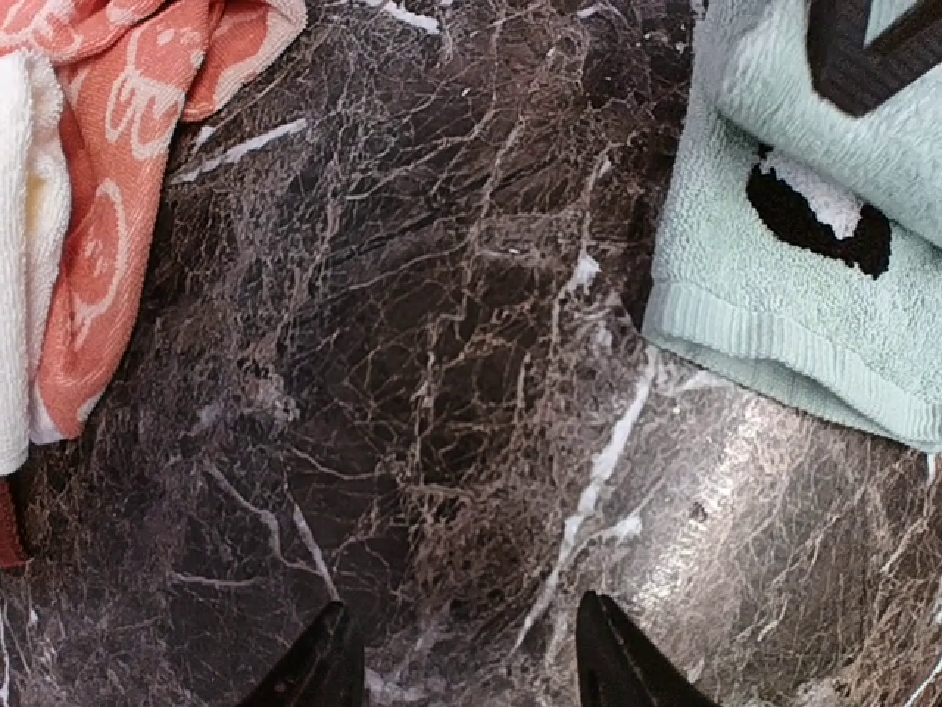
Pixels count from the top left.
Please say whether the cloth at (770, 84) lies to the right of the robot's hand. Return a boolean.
True
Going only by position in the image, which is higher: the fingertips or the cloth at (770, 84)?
The cloth at (770, 84).
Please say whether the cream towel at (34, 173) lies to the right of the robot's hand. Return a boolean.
False
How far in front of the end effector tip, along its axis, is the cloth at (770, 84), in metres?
About 0.041 m.
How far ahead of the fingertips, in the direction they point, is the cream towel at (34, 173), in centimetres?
About 5.2 cm.
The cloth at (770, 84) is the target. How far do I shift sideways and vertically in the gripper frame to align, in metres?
0.067 m to the right, then 0.107 m up.
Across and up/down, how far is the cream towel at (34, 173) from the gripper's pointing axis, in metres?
0.125 m to the left, then 0.093 m up.
